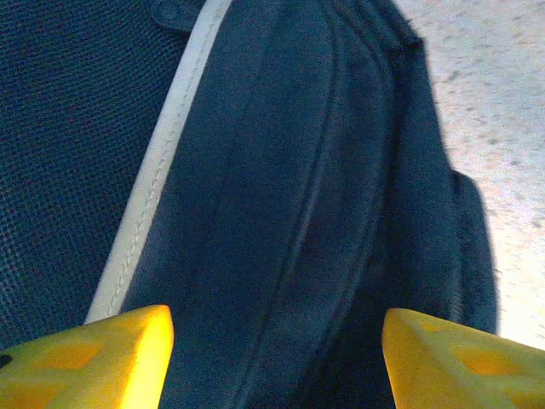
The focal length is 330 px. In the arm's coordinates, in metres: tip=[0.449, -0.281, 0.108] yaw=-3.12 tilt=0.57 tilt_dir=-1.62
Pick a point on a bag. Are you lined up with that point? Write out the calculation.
Bag: at (300, 206)
Where the gripper would land: (274, 310)
Gap right in the image ≈ 0.009 m
Gap up in the image ≈ 0.035 m
Image right, in the arm's axes = (cos(yaw), sin(yaw)) = (cos(-3.12), sin(-3.12)) = (-1.000, -0.022)
Image up, in the arm's axes = (-sin(yaw), cos(yaw)) = (0.022, -1.000)
Move = gap right × image right + gap up × image up = 0.009 × (-1.000, -0.022) + 0.035 × (0.022, -1.000) = (-0.008, -0.035) m
New position = tip + move = (0.449, -0.281) + (-0.008, -0.035) = (0.441, -0.316) m
Length of the move = √((-0.008)² + (-0.035)²) = 0.036 m
Lined up (within 0.02 m)? 0.036 ≥ 0.02, so no
